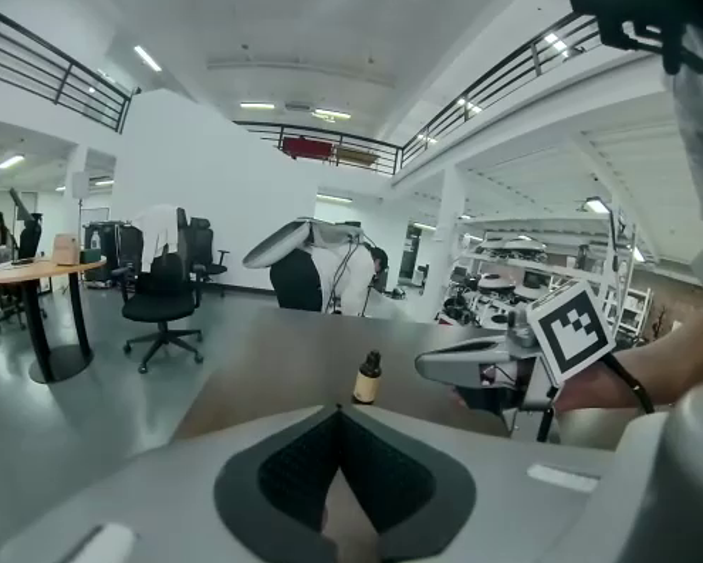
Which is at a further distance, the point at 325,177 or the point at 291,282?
the point at 325,177

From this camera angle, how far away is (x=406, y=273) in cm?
672.1

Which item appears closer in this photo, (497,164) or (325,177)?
(497,164)

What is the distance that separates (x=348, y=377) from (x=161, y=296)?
175.3 cm

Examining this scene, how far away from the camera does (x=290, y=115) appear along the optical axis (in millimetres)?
6285

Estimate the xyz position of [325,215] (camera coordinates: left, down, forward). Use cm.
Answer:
(66.5, -176.3, 560.1)

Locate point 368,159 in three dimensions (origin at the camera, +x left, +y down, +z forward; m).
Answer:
(-0.434, -2.959, 4.931)

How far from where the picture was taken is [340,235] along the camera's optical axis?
121.8 centimetres

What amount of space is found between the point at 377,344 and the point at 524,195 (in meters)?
4.628

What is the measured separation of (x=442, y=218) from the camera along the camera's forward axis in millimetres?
2804

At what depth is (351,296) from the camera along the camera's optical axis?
4.090 ft

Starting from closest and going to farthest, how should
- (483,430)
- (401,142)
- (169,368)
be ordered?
(483,430) < (169,368) < (401,142)

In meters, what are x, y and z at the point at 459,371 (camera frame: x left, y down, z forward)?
(-0.112, 0.090, 0.197)

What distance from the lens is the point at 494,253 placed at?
1969 millimetres

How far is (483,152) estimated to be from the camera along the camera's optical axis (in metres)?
2.108

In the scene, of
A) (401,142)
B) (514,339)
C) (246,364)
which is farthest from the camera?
(401,142)

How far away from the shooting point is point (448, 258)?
2.737 metres

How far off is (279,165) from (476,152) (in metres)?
2.743

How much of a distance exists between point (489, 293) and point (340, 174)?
155.19 inches

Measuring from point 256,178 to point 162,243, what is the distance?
2.149 meters

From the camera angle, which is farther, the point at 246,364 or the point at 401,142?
the point at 401,142

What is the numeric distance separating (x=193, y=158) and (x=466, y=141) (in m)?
3.860

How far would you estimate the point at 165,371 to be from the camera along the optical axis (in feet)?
3.593
